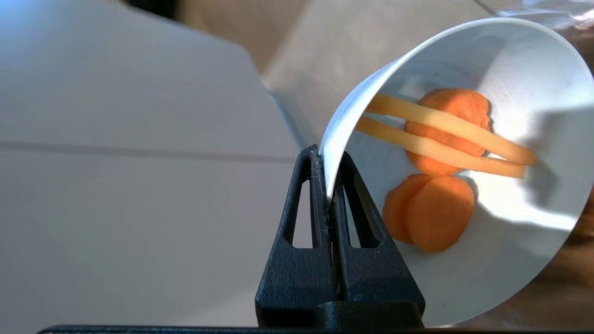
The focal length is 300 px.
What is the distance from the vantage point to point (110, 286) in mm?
272

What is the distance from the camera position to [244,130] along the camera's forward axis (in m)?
0.533

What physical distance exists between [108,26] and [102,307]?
0.446 metres

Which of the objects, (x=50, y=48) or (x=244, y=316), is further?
(x=50, y=48)

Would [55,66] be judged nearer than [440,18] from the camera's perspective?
Yes

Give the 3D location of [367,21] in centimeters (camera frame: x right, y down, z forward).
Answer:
(14.4, -30.7, 61.1)

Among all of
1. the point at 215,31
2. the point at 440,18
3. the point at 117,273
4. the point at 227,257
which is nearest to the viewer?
the point at 117,273

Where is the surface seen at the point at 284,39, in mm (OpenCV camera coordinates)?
(-32, -356, 808)

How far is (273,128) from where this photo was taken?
0.591 meters

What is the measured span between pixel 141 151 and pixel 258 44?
2.075 feet

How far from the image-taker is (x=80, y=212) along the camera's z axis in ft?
0.965

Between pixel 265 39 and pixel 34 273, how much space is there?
2.586ft

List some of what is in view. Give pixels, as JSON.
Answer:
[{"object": "dish", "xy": [506, 260]}, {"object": "scraps", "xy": [441, 139]}]

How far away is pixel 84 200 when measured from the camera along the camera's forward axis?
0.304 meters

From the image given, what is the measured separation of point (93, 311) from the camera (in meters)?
0.254

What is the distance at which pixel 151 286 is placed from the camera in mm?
292

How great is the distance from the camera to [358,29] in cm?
62.8

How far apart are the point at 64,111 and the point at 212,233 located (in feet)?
0.737
